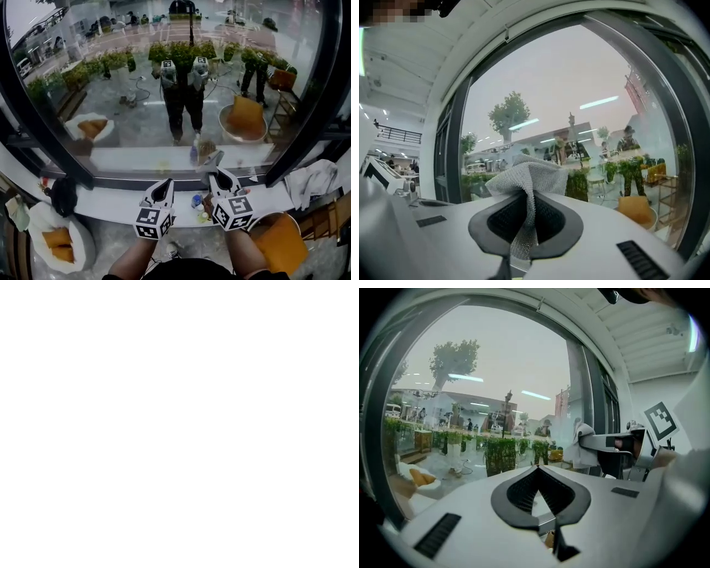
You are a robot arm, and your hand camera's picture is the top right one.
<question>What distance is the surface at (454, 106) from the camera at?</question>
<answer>78 centimeters.</answer>
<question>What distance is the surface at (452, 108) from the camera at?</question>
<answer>76 centimeters.</answer>
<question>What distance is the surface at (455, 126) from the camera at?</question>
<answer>77 centimeters.</answer>
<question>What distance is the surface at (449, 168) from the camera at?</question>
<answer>62 centimeters.</answer>
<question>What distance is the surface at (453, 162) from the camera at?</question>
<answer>67 centimeters.</answer>
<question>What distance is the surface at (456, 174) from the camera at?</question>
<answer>67 centimeters.</answer>
